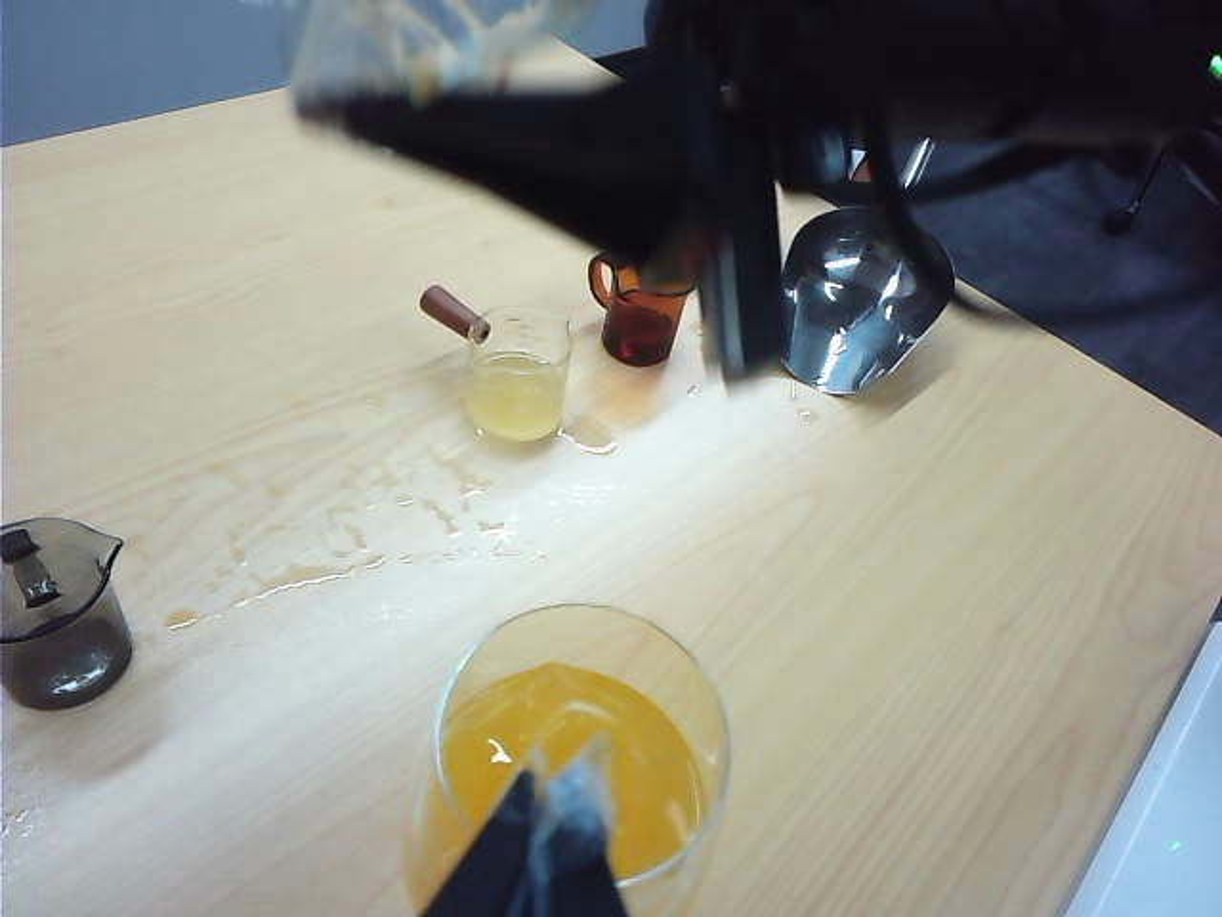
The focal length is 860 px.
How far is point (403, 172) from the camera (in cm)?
70.0
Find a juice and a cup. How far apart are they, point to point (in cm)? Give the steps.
Juice: pixel (516, 390), depth ~ 51.0 cm
Cup: pixel (642, 316), depth ~ 55.7 cm
Offset across the image ~ 9.1 cm
Depth offset = 55.7 - 51.0 = 4.7 cm
Distance = sqrt(offset across the image**2 + depth offset**2) = sqrt(9.1**2 + 4.7**2) = 10.2 cm
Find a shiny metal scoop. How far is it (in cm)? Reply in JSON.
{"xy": [860, 306], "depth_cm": 63.0}
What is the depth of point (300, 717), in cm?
38.2
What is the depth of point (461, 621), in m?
0.43
